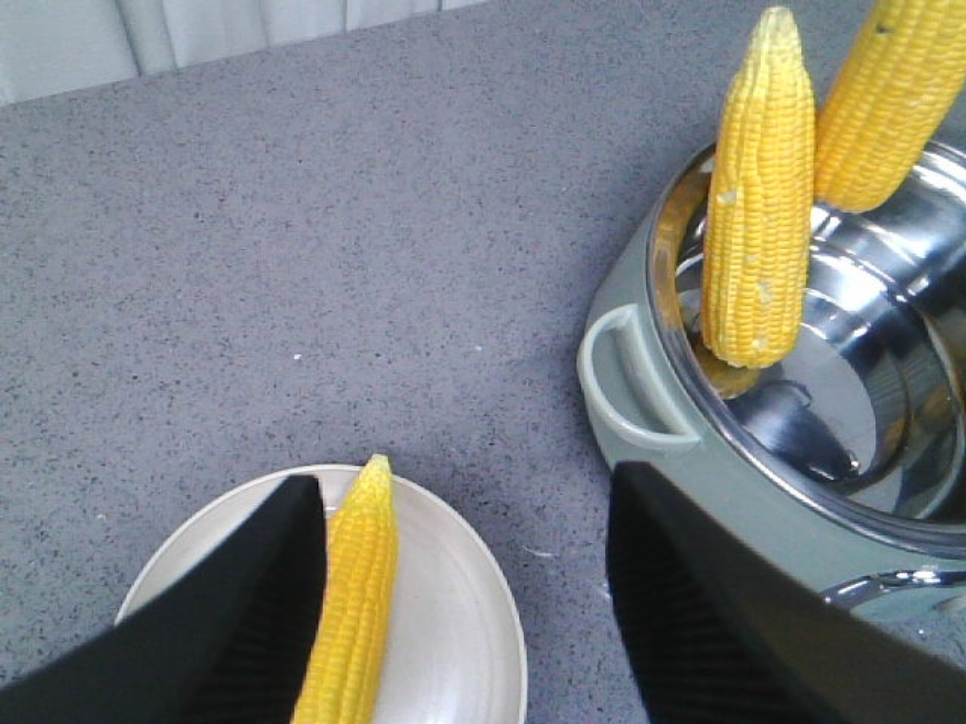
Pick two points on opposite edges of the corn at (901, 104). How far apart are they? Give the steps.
True span: about 5.0 cm
Opposite edges: (839, 73), (939, 123)
Apparent span = sqrt((939 - 839)^2 + (123 - 73)^2) = 112 px
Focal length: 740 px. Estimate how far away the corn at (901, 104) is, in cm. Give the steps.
Depth = focal length * true span / apparent span = 740 * 5.0 / 112 = 33.0 cm
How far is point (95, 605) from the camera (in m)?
0.372
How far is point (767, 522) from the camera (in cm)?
32.9
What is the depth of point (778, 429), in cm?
43.4
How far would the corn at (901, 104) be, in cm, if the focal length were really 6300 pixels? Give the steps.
Depth = focal length * true span / apparent span = 6300 * 5.0 / 112 = 281.2 cm
